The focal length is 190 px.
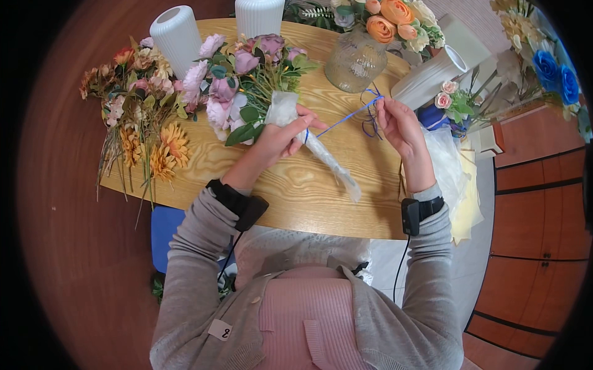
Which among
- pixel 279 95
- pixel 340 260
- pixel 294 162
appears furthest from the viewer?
pixel 340 260

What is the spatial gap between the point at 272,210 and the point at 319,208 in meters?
0.094

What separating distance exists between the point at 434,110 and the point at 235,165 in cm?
52.4

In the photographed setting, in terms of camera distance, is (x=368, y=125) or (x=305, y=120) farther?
(x=368, y=125)

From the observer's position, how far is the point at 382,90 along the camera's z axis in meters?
0.442

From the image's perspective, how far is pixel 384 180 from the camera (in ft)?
1.356

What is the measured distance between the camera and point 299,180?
0.386 metres

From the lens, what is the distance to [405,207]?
28.7 centimetres

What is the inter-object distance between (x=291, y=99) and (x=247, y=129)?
0.082 metres

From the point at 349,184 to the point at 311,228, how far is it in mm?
122

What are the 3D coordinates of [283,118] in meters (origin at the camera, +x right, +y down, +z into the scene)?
(-0.021, -0.105, 0.290)

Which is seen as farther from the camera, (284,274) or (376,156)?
(376,156)

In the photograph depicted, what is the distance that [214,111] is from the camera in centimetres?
24.2

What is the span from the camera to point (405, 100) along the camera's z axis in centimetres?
40.6

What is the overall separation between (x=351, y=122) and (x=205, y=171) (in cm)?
34.5

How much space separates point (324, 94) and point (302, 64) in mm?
155

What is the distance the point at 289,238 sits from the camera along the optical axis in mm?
527

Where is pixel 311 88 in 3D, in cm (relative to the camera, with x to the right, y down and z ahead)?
(3.3, -23.4, 41.6)

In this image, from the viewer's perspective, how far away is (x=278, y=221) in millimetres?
374

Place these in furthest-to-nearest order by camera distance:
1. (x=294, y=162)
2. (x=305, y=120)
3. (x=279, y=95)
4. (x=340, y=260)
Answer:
(x=340, y=260)
(x=294, y=162)
(x=305, y=120)
(x=279, y=95)

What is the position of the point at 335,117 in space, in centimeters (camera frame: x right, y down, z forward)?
(8.9, -15.8, 41.6)

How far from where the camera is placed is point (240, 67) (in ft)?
0.696

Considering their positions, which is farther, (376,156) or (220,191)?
(376,156)
